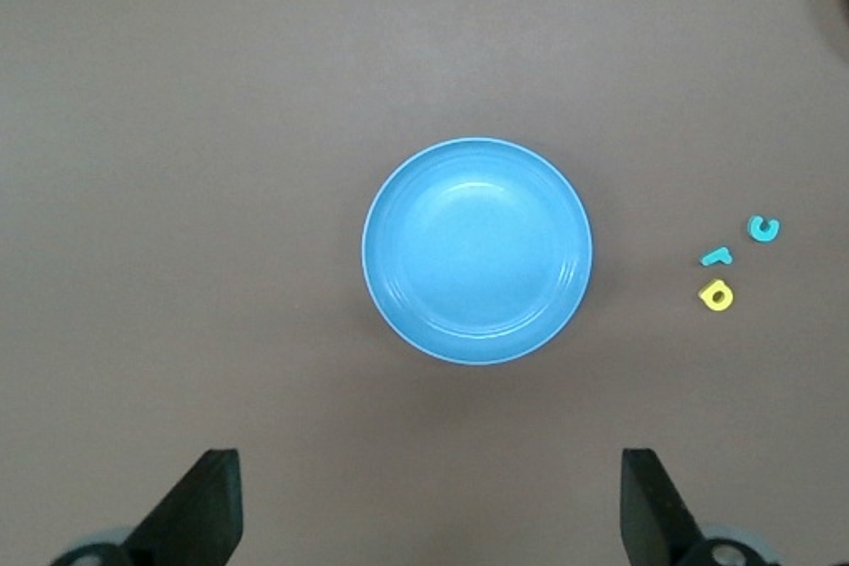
Prompt: how much do we shift the wrist sideways to center the fingers on the blue plate @ <477, 229>
A rough figure will do.
Response: Close to 13 millimeters right.

Prompt: After a 200 millimeters push forward along its pointing axis, is the end effector still shy of the blue plate @ <477, 229>? Answer yes or no.
Response: yes

